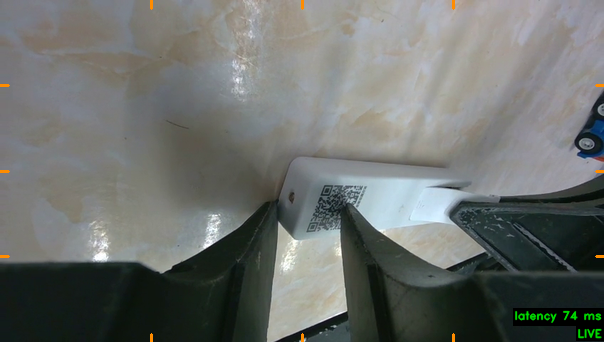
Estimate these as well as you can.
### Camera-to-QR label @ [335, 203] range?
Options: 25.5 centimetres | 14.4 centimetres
14.4 centimetres

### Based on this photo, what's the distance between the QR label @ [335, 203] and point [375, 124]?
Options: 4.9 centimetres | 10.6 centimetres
4.9 centimetres

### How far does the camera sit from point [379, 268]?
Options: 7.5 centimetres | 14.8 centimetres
7.5 centimetres

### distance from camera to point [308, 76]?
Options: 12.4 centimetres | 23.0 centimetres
12.4 centimetres

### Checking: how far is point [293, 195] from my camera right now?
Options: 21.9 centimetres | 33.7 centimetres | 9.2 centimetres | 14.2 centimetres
14.2 centimetres

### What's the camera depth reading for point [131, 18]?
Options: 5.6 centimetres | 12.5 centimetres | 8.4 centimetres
8.4 centimetres

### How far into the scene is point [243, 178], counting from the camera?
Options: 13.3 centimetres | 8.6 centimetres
13.3 centimetres

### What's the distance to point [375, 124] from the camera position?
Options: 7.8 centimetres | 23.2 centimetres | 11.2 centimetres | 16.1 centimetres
16.1 centimetres

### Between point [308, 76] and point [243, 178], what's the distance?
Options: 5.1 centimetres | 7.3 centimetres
5.1 centimetres

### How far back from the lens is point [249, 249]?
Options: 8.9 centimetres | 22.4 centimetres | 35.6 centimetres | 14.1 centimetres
8.9 centimetres

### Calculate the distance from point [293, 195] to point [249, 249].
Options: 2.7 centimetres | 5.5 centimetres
5.5 centimetres

